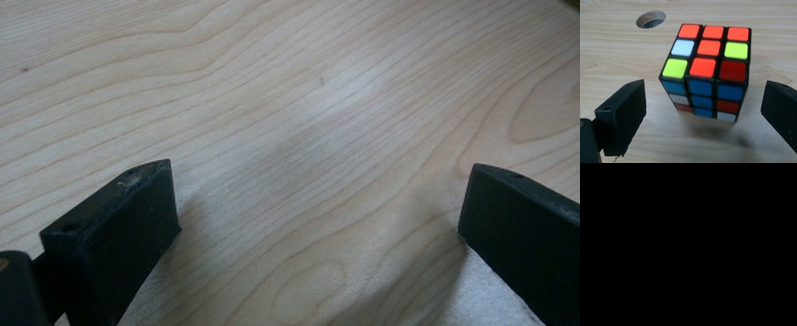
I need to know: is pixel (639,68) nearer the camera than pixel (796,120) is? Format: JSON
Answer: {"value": false}
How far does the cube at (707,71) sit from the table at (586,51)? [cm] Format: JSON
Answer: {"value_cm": 21}
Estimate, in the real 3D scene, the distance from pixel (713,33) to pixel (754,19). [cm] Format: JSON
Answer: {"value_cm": 13}
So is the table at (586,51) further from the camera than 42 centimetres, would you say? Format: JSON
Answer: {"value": false}
